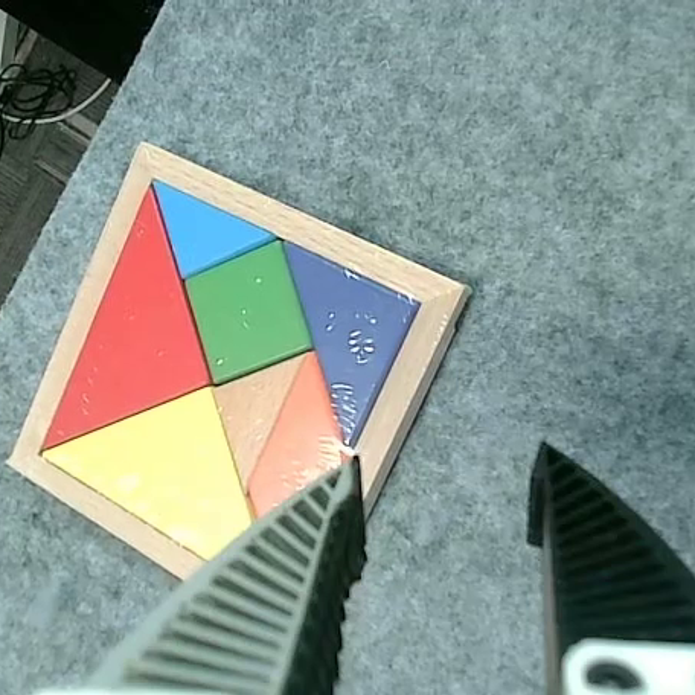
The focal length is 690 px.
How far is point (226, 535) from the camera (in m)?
0.211
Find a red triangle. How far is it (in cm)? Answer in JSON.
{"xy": [140, 358], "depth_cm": 21.6}
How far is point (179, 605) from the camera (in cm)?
8.8
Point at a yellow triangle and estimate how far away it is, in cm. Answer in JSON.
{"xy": [160, 464], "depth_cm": 21.5}
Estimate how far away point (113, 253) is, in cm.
22.0
